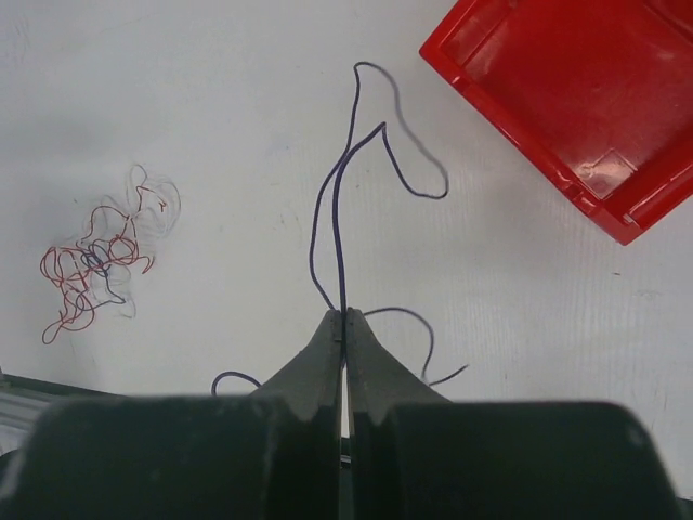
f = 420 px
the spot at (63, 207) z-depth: 53.9 centimeters
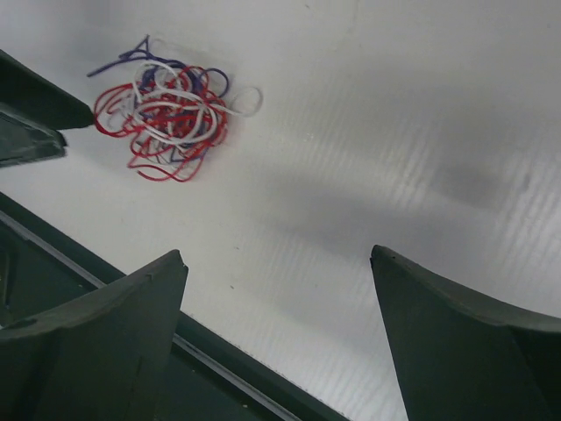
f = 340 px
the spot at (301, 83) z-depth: 20.1 centimeters
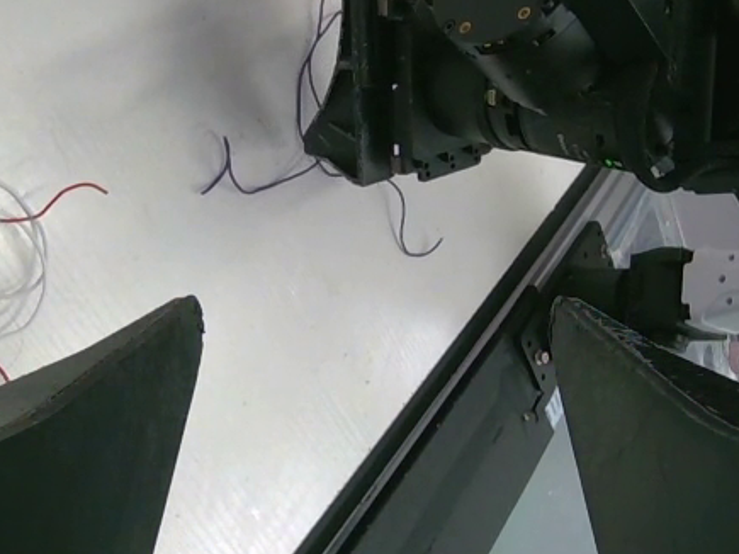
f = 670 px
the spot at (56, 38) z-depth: 31.8 centimeters
